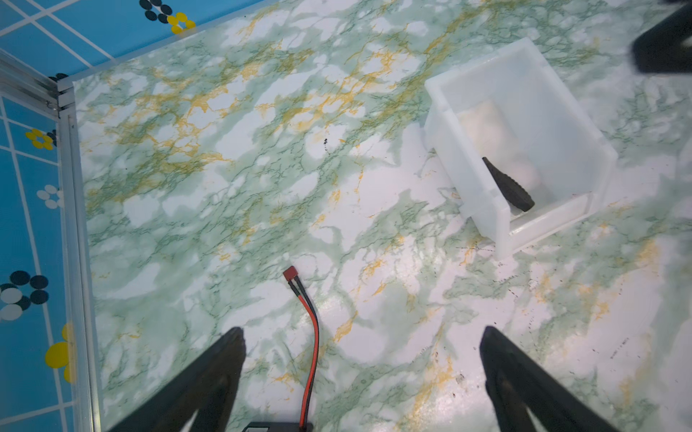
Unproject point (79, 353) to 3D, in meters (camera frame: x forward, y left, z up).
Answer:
(0.275, 0.317, -0.161)

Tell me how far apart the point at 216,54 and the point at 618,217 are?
1.874 feet

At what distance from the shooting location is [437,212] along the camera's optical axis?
0.292m

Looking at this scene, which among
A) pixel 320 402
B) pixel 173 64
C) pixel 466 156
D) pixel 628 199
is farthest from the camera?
pixel 173 64

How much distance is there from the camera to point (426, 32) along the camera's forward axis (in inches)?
14.15

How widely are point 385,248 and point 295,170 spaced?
147mm

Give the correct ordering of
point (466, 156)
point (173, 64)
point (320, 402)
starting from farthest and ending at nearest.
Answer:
point (173, 64) > point (320, 402) > point (466, 156)

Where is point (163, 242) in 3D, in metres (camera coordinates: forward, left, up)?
(0.298, 0.243, -0.048)

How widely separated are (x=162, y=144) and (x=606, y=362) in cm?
57.4

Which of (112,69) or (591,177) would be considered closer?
(591,177)

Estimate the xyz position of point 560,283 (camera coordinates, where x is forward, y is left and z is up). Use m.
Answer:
(0.266, -0.221, -0.085)

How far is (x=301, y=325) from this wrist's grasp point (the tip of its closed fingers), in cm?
20.1

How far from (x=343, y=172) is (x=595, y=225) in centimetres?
30.0

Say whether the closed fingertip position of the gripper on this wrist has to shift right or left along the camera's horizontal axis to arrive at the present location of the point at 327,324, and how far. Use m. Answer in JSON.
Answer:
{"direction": "left", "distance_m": 0.034}

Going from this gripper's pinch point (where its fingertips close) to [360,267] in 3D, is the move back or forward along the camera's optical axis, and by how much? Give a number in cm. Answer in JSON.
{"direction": "forward", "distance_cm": 18.6}

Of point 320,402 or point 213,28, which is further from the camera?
point 213,28

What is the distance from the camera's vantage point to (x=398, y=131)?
32.0cm

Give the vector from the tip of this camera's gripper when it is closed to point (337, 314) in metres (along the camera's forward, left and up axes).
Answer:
(0.175, 0.023, -0.067)

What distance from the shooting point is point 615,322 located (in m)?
0.254

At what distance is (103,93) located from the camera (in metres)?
0.356

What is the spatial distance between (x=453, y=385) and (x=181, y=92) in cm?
49.2

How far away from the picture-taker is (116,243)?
300 millimetres

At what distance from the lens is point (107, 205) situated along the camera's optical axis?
1.025 feet

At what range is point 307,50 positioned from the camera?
360 millimetres

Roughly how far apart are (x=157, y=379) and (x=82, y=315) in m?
0.120

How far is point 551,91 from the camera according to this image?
0.246 m

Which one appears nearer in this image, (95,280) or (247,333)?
(247,333)
